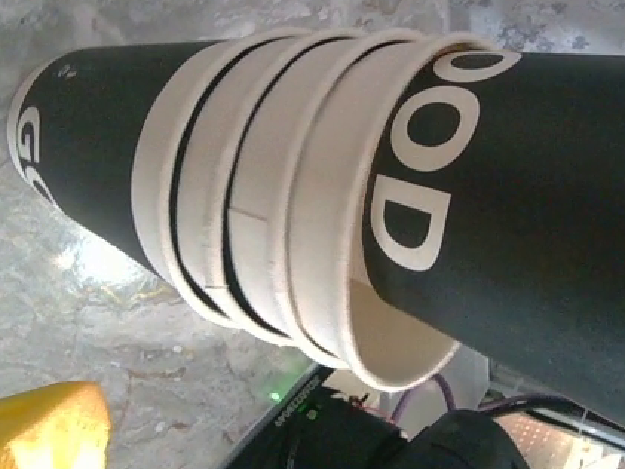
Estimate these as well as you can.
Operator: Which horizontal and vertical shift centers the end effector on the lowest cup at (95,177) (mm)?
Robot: 77 mm to the left; 7 mm up
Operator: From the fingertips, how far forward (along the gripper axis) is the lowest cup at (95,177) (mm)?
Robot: About 75 mm
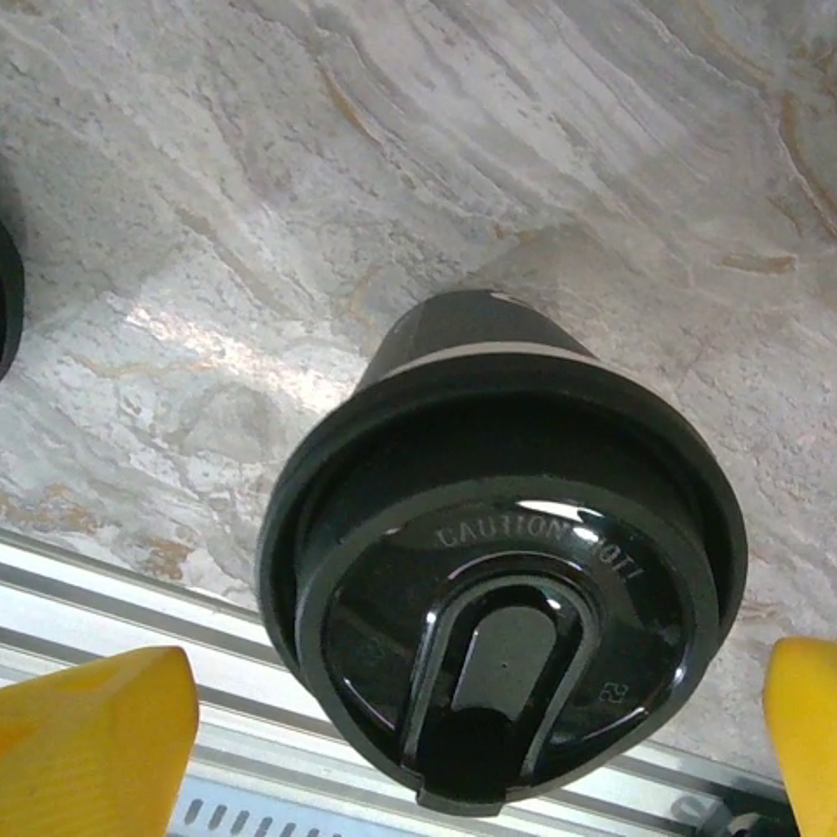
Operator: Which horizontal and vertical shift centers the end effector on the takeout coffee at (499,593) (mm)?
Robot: 3 mm to the right; 1 mm up
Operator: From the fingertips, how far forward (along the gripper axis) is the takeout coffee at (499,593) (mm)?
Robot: About 16 mm
